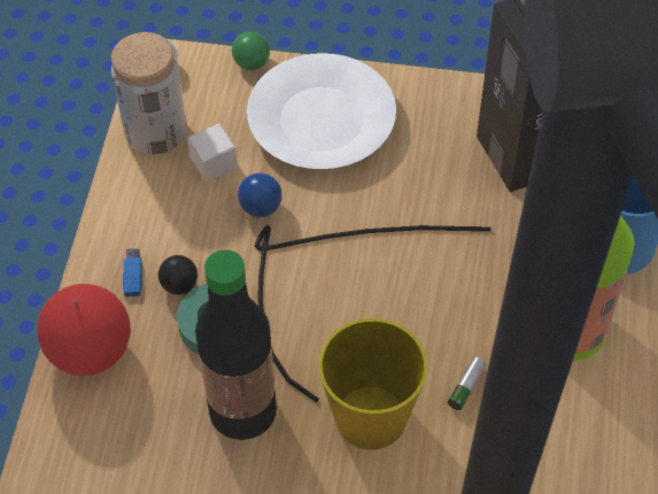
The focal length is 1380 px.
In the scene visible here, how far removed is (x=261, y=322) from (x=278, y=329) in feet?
0.580

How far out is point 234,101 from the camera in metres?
1.417

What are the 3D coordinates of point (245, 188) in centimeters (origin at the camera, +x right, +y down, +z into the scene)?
(-8.0, -5.5, 130.7)

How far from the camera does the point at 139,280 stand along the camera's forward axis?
128.5 centimetres

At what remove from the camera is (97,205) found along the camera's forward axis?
1345mm

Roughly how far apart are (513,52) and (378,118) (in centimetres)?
20.3

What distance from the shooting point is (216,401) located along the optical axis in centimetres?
115.5

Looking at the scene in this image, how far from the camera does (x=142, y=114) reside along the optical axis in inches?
51.98

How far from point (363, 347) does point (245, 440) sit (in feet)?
0.437

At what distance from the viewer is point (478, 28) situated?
101.23 inches

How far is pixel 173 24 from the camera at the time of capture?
258.3cm

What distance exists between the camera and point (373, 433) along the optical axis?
115.6 centimetres

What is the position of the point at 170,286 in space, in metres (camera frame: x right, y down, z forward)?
(-0.145, 0.036, 1.262)

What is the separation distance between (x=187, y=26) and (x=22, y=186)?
0.455 metres
